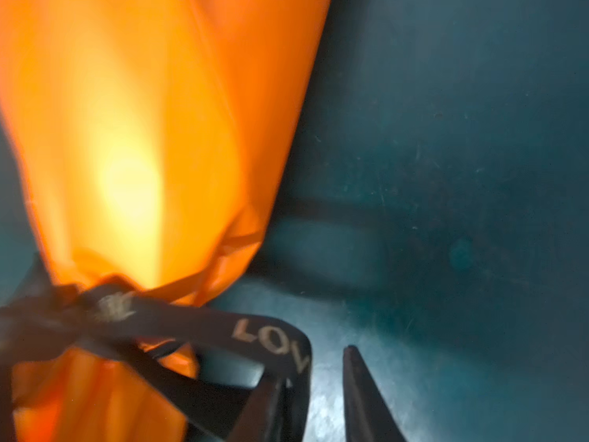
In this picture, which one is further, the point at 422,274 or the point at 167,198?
the point at 422,274

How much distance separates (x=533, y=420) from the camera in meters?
0.120

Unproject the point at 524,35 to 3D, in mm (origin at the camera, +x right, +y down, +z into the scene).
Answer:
(126, -95, 135)

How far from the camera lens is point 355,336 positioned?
0.149 meters

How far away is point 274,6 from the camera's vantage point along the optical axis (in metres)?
0.102

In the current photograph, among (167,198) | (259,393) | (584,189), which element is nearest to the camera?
(259,393)

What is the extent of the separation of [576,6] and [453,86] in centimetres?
7.0

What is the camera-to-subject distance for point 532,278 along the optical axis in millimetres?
125

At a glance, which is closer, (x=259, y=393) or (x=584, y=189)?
(x=259, y=393)

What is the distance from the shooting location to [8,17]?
0.108 meters

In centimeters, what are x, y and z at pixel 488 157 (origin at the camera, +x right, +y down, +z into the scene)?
(10.4, -3.2, 13.5)

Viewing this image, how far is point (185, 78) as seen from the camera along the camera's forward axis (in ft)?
0.296

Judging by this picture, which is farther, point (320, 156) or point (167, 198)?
point (320, 156)

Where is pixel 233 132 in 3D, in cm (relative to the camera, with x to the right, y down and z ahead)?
(-2.3, -3.1, 10.0)

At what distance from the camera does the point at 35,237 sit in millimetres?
239

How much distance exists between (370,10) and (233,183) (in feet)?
0.479

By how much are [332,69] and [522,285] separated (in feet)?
0.510

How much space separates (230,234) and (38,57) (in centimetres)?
9.4

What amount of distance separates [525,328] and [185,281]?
15.8 cm

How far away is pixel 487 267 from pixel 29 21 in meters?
0.221

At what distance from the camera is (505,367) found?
0.126 meters

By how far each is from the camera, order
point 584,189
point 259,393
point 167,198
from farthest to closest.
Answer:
point 584,189, point 167,198, point 259,393

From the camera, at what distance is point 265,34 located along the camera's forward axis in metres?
0.101
